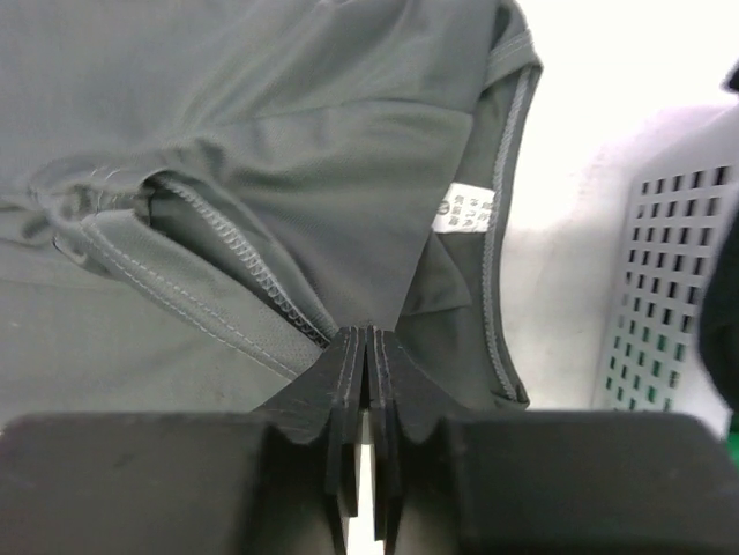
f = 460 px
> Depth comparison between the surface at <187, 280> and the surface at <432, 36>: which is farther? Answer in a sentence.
Between the surface at <432, 36> and the surface at <187, 280>, the one that lies farther from the camera is the surface at <432, 36>.
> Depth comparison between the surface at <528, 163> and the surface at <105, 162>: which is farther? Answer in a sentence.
Between the surface at <105, 162> and the surface at <528, 163>, the one that lies farther from the camera is the surface at <528, 163>.
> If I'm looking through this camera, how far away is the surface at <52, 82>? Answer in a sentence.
From where the picture was taken, the surface at <52, 82> is about 196 millimeters away.
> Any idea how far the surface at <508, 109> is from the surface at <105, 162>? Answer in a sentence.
In the real scene, the surface at <508, 109> and the surface at <105, 162> are separated by 186 millimeters, point to point.
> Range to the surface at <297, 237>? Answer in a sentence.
The surface at <297, 237> appears at a camera distance of 201 millimeters.
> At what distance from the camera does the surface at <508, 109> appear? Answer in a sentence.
The camera sees the surface at <508, 109> at a depth of 219 millimeters.
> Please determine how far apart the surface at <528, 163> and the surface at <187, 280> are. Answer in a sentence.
A straight line from the surface at <528, 163> to the surface at <187, 280> would be 167 millimeters long.
